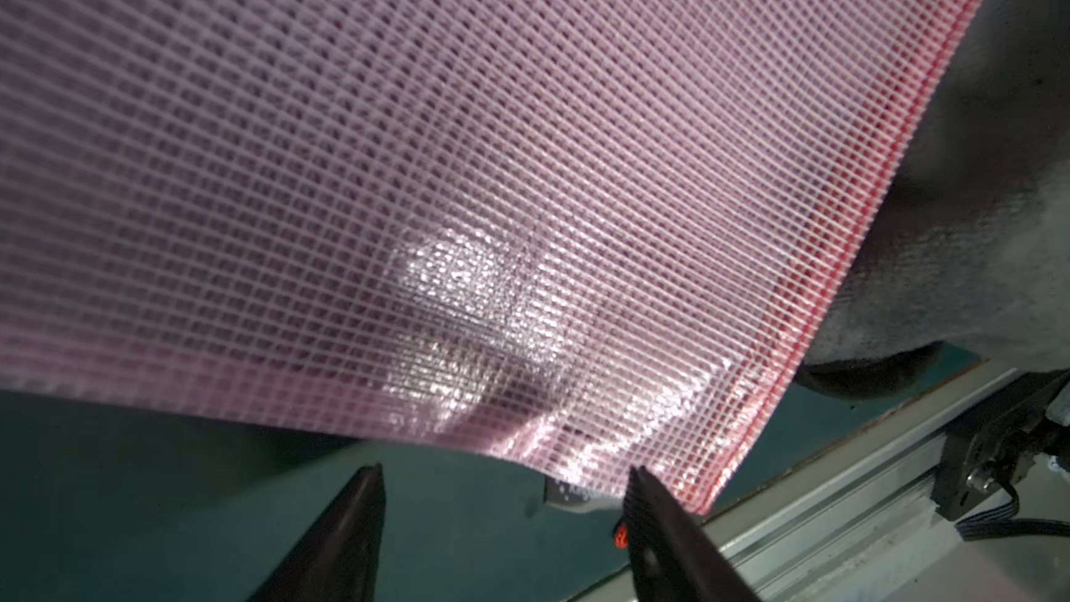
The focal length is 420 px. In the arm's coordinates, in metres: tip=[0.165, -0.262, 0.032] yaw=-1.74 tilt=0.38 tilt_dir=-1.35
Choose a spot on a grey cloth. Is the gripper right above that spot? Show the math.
Grey cloth: pixel (980, 265)
Where the gripper would land: (484, 438)
Offset right in the picture ≈ 0.129 m
Offset up in the picture ≈ 0.042 m
Picture right, in the arm's axes = (cos(yaw), sin(yaw)) = (cos(-1.74), sin(-1.74)) = (-0.168, -0.986)
Picture up, in the arm's axes = (-sin(yaw), cos(yaw)) = (0.986, -0.168)
Move = offset right · picture right + offset up · picture up = 0.129 · (-0.168, -0.986) + 0.042 · (0.986, -0.168) = (0.020, -0.134) m
Goal = tip + move = (0.165, -0.262) + (0.020, -0.134) = (0.185, -0.396) m
Distance to move = √(0.020² + (-0.134)²) = 0.135 m
Lined up (within 0.02 m)? 0.135 ≥ 0.02, so no
